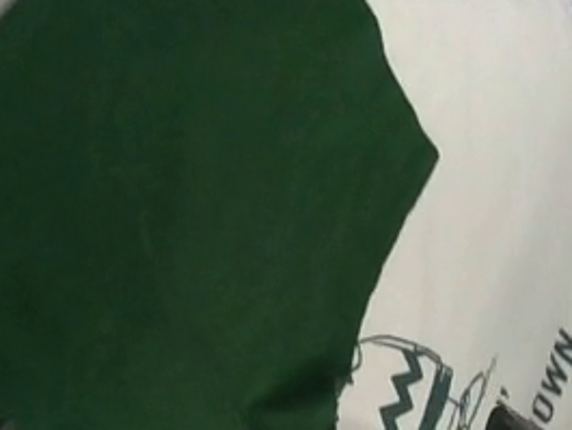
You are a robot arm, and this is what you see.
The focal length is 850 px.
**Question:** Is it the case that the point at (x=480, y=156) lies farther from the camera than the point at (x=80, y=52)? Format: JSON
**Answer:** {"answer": true}

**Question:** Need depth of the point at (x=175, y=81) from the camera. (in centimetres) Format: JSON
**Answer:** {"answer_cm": 29}

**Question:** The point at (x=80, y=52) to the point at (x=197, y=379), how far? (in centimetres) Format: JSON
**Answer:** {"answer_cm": 12}

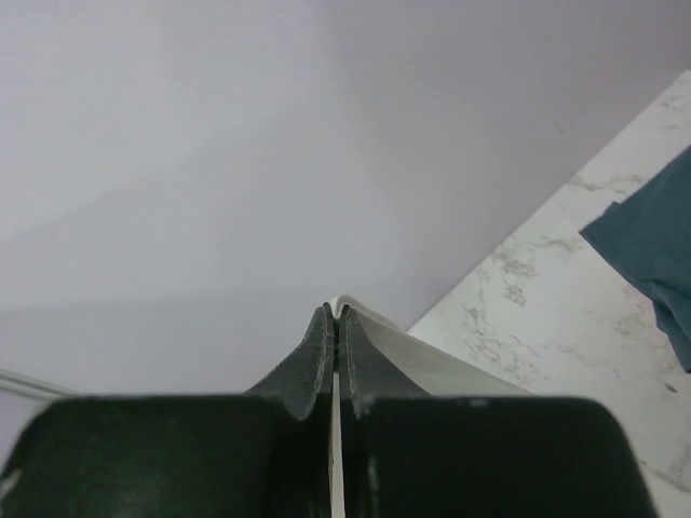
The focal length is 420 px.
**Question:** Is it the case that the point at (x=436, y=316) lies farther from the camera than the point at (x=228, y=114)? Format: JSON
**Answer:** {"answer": true}

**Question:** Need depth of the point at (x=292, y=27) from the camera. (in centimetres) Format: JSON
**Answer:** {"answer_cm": 51}

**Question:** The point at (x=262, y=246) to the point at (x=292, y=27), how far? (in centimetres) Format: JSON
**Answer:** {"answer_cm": 33}

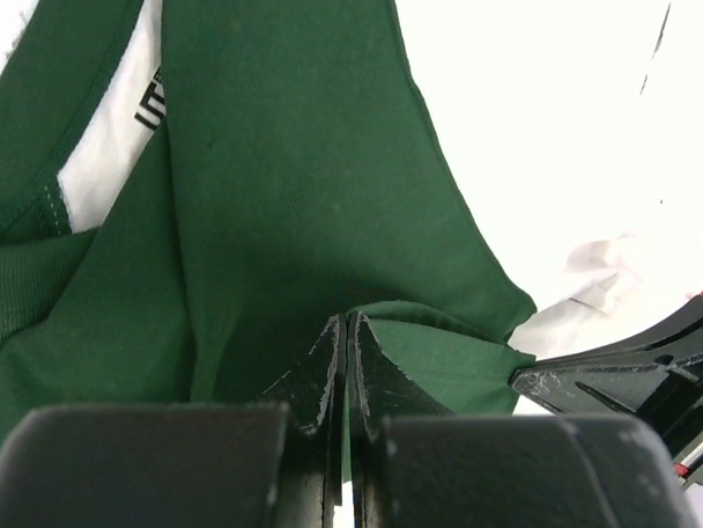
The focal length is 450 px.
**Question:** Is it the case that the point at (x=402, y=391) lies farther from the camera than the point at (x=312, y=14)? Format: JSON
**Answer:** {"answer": false}

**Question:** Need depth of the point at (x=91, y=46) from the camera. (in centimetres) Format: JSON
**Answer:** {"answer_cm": 14}

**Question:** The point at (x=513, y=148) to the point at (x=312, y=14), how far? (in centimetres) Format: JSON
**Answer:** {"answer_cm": 16}

